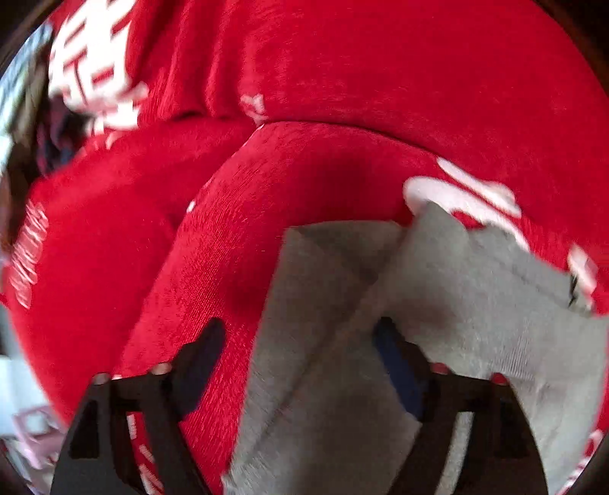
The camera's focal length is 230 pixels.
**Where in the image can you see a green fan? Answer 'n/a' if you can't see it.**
n/a

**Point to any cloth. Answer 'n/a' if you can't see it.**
x=438, y=305

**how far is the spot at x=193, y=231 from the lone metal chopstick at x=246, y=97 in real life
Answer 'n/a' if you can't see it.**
n/a

